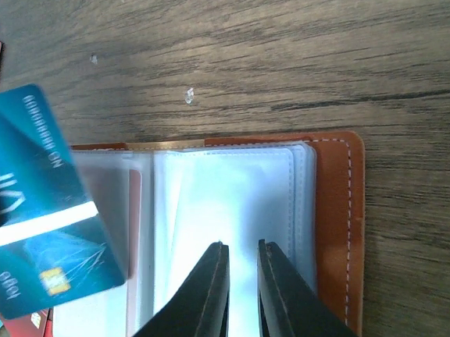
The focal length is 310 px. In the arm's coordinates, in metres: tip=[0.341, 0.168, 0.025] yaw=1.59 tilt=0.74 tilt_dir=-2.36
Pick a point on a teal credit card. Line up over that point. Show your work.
Teal credit card: at (55, 257)
Going straight down, the gripper lands at: (253, 256)
Gap right in the picture ~ -0.075 m
Gap up in the picture ~ -0.006 m
Picture right, in the arm's axes = (cos(yaw), sin(yaw)) = (cos(1.59), sin(1.59)) = (-0.019, 1.000)
Picture up, in the arm's axes = (-sin(yaw), cos(yaw)) = (-1.000, -0.019)
Move = gap right * picture right + gap up * picture up = -0.075 * (-0.019, 1.000) + (-0.006) * (-1.000, -0.019) = (0.007, -0.075) m
Target = tip + move = (0.341, 0.168) + (0.007, -0.075) = (0.348, 0.093) m
Distance to move = sqrt(0.007**2 + (-0.075)**2) = 0.075 m
Lined up before moving (within 0.02 m)? 0.075 >= 0.02, so no
